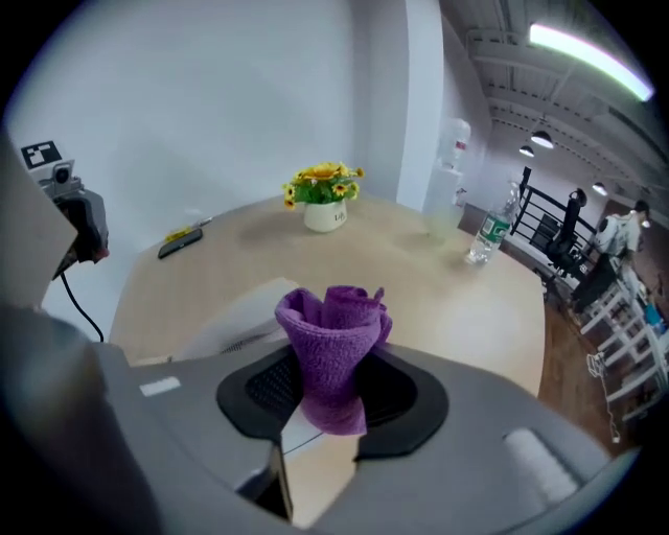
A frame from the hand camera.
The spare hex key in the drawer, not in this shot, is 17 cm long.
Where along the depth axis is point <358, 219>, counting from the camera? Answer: about 18.6 inches
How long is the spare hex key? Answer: The spare hex key is 17 cm long.
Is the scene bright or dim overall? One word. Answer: Bright
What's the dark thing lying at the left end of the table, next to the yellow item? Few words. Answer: A black phone-like object
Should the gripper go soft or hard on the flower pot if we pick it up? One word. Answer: Soft
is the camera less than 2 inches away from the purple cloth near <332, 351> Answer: no
